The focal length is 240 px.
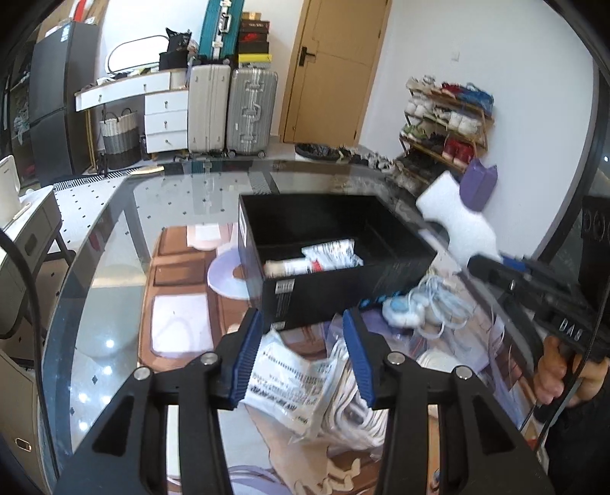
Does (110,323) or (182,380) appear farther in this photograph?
(110,323)

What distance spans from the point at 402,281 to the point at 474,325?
0.15 metres

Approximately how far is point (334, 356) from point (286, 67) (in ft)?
7.83

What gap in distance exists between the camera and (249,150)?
170.6cm

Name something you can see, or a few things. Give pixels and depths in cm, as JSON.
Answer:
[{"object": "small blue-and-white soft toy", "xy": [400, 308], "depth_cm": 20.8}, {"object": "white printed pouch", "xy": [289, 380], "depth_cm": 15.1}, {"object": "foam", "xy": [453, 217], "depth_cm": 14.9}, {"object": "box", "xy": [343, 281], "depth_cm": 18.0}]

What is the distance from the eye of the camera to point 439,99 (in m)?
1.16

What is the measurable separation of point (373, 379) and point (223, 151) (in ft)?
6.37

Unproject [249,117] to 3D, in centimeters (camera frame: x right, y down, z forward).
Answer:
(-41.3, -102.2, 151.7)

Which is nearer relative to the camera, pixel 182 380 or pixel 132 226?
pixel 182 380

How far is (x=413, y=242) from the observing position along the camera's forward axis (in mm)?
237

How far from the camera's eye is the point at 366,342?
88 mm

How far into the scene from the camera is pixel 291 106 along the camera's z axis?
2.00m

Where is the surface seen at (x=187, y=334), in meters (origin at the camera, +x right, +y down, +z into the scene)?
(-0.102, 0.071, 0.178)

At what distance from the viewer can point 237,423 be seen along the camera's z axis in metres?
0.13

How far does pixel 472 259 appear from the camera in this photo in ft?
0.46

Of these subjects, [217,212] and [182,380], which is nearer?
[182,380]

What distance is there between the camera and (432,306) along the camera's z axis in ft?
0.67

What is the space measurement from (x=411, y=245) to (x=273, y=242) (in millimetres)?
160
